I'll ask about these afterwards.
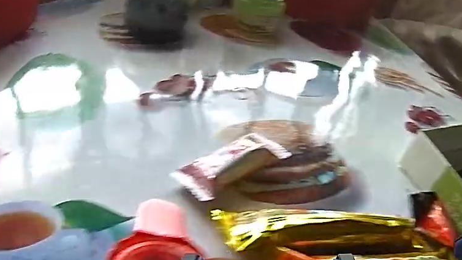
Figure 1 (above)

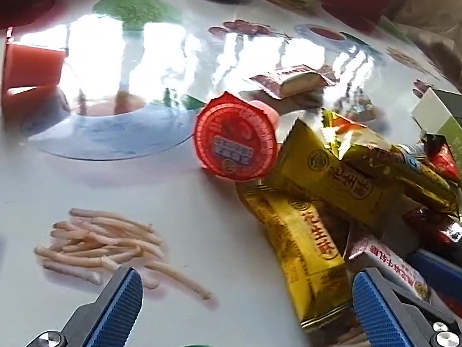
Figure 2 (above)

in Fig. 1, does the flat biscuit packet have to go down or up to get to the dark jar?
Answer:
Up.
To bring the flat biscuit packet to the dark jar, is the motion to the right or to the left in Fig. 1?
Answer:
Left.
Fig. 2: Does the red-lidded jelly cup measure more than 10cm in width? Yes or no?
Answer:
No.
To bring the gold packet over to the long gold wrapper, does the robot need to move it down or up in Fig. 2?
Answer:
Up.
